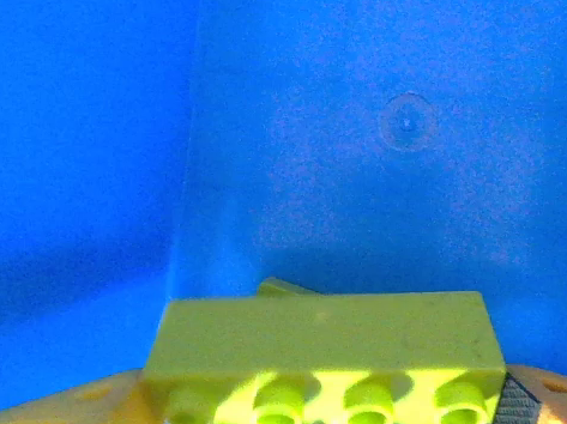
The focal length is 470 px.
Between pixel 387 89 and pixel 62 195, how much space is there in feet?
0.282

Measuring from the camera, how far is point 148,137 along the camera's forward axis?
0.125 m

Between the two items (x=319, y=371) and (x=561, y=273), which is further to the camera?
(x=561, y=273)

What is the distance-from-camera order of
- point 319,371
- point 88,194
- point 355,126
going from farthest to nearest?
point 355,126 > point 88,194 > point 319,371

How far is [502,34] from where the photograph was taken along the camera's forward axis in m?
0.122

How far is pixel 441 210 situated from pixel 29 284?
99 mm

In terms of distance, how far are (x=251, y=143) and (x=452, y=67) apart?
60 millimetres

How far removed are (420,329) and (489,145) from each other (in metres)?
0.062

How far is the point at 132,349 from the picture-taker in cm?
13.1

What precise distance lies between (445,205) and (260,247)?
0.178 feet

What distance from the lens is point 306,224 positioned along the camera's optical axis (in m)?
0.136

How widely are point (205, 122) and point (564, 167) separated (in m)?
0.101

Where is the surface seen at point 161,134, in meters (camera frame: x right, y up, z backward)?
(-0.033, 0.021, -0.130)

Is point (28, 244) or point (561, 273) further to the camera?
point (561, 273)

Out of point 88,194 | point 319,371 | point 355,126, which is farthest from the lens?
point 355,126

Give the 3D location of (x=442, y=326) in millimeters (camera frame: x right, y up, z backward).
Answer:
(31, -22, -88)

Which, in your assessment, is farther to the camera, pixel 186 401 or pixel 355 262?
pixel 355 262

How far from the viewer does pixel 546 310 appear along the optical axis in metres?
0.121

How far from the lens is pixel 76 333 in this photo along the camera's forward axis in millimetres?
109

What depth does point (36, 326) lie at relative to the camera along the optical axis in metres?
0.097

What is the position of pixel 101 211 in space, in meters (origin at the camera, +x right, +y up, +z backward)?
(-0.042, 0.000, -0.111)

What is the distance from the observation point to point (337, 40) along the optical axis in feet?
0.435

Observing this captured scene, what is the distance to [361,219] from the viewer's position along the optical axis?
5.23 inches
